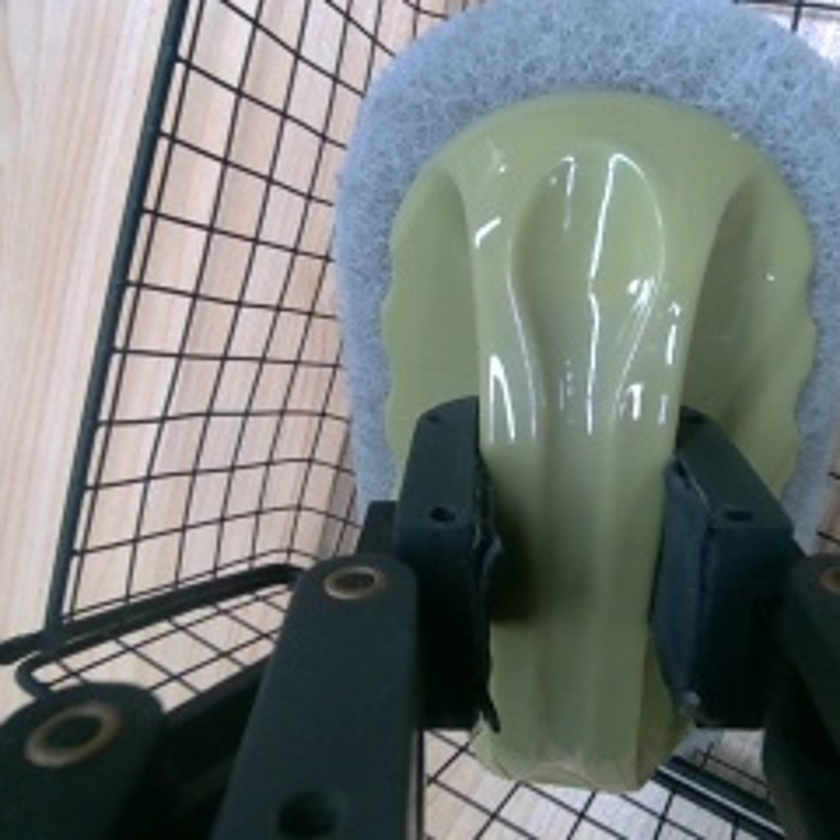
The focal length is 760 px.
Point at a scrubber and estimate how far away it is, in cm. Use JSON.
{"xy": [614, 208], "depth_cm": 8.2}
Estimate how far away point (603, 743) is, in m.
0.090
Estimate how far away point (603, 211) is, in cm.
8.2
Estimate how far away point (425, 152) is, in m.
0.097
